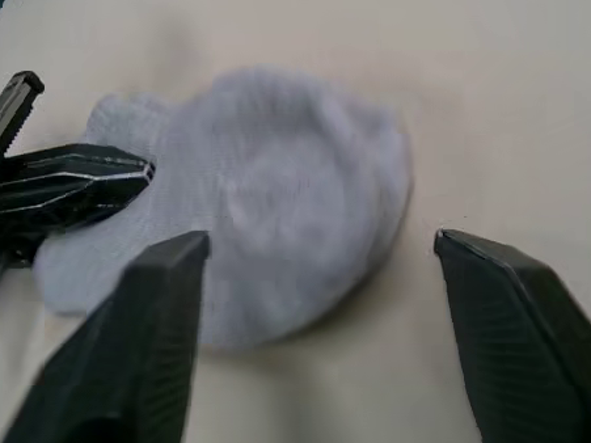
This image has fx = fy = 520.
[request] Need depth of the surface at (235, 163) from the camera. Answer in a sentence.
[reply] The picture puts the surface at (235, 163) at a depth of 14.6 centimetres.
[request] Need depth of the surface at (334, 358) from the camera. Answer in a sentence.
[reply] The picture puts the surface at (334, 358) at a depth of 11.8 centimetres.
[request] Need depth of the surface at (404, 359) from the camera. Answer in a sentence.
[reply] The picture puts the surface at (404, 359) at a depth of 10.5 centimetres.
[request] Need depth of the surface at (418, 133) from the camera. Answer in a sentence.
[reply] The picture puts the surface at (418, 133) at a depth of 12.3 centimetres.
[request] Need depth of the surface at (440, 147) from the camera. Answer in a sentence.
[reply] The picture puts the surface at (440, 147) at a depth of 11.9 centimetres.
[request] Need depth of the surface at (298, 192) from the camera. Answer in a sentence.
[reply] The picture puts the surface at (298, 192) at a depth of 12.6 centimetres.
